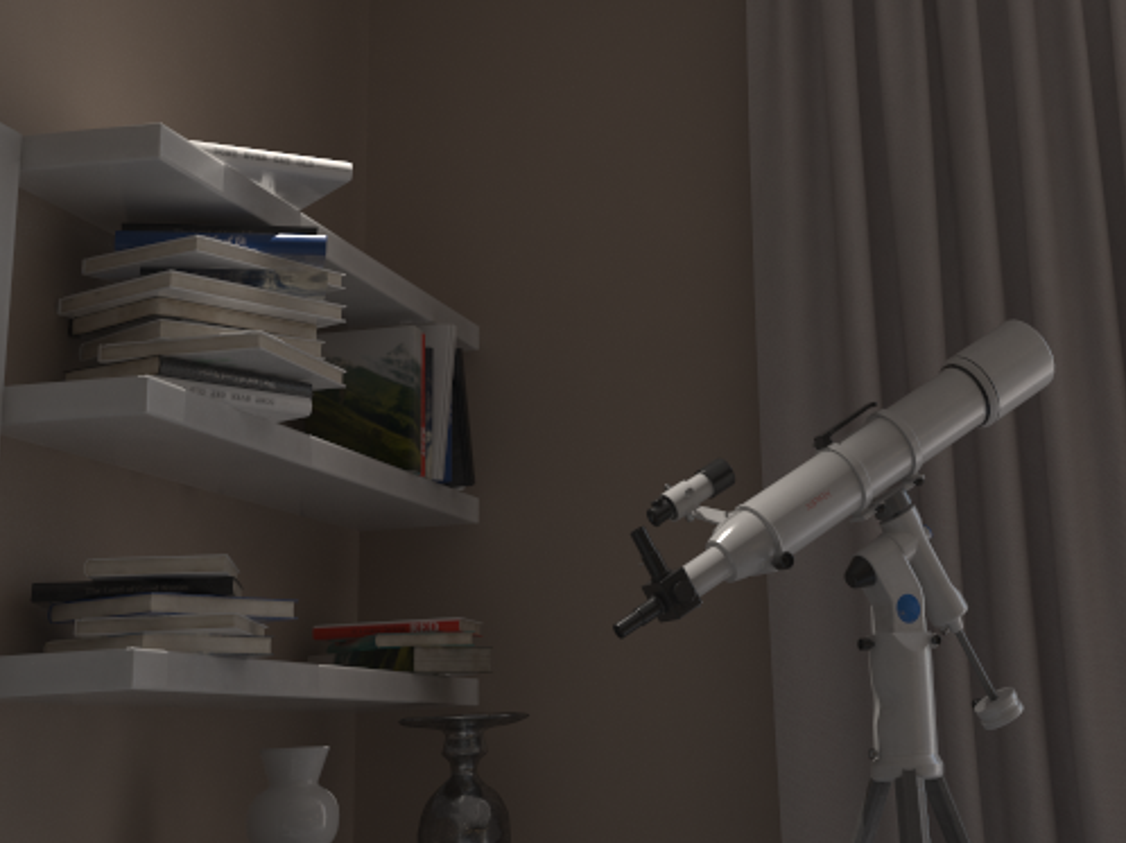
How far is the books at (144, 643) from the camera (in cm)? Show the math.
Edges: (47, 641), (271, 646)
True span: about 29.2 cm
Apparent span = sqrt((271 - 47)^2 + (646 - 641)^2) = 224 px
Focal length: about 1990 px
Depth = focal length * true span / apparent span = 1990 * 29.2 / 224 = 259.4 cm
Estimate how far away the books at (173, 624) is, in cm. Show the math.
Edges: (67, 627), (261, 623)
True span: about 25.5 cm
Apparent span = sqrt((261 - 67)^2 + (627 - 623)^2) = 194 px
Depth = focal length * true span / apparent span = 1990 * 25.5 / 194 = 261.6 cm
